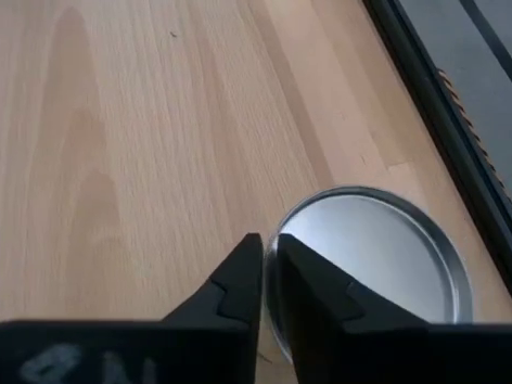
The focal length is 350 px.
How much reach is still needed along the approach axis to get level with the silver lid near 361,227 (meters)?
about 0.014 m

Move the end effector until it points at the silver lid near 361,227 — how far in each direction, sideways and vertical (meters)?
0.033 m right and 0.002 m up

